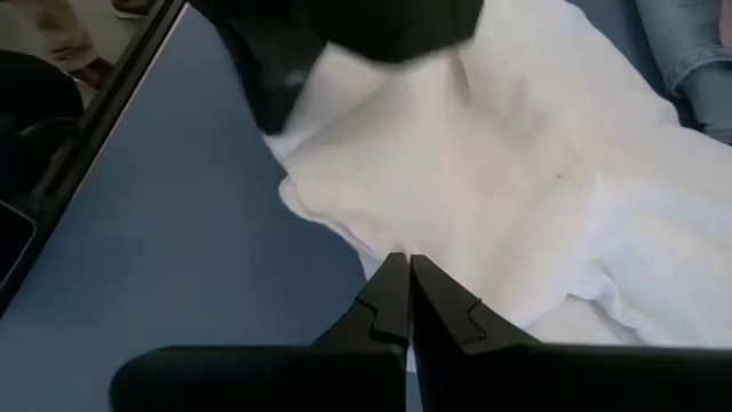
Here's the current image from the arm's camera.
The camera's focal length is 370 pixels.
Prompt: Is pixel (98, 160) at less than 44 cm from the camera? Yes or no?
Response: yes

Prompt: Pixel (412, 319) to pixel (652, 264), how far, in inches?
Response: 6.2 in

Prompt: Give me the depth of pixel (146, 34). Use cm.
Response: 26.7 cm

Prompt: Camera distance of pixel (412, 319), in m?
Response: 0.086 m

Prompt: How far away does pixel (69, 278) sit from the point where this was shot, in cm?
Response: 18.2 cm

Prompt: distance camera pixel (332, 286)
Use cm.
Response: 19.2 cm

